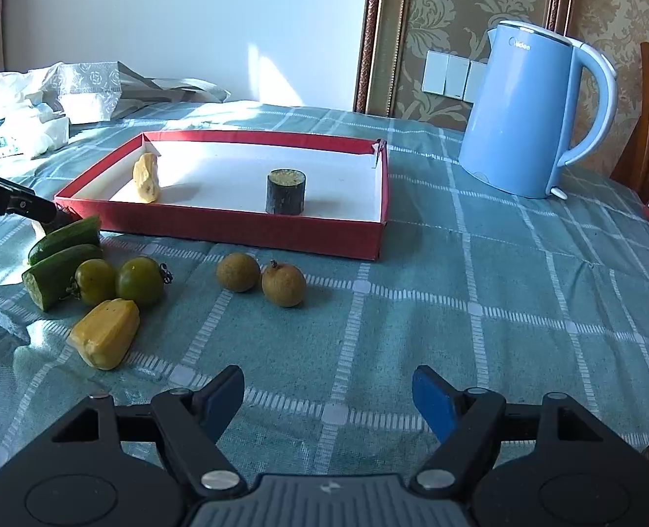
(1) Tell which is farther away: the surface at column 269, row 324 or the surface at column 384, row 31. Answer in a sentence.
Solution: I think the surface at column 384, row 31.
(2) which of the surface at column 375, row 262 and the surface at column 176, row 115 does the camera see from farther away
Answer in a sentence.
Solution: The surface at column 176, row 115 is further.
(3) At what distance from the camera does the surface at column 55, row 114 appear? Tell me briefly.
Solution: 0.54 m, roughly.
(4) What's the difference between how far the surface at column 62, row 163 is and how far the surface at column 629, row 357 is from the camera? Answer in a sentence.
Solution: Depth difference is 0.21 m.
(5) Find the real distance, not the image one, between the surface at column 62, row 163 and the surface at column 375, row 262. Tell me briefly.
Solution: About 0.47 m apart.
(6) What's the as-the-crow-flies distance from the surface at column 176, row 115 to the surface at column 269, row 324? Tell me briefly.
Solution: About 0.53 m, straight-line.
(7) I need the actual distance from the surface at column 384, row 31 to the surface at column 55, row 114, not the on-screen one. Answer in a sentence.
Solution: My estimate is 0.66 m.
